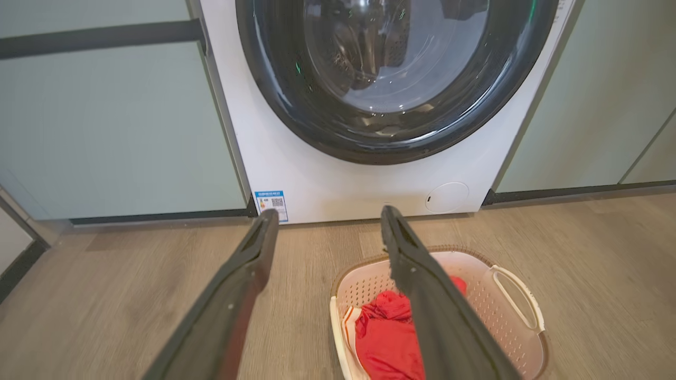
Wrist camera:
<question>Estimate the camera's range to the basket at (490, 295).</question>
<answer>17 in</answer>
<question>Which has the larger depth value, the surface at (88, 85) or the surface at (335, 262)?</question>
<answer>the surface at (335, 262)</answer>
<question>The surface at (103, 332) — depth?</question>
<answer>20 in</answer>
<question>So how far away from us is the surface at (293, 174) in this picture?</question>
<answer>23 in</answer>
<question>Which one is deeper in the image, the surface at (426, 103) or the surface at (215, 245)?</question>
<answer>the surface at (215, 245)</answer>
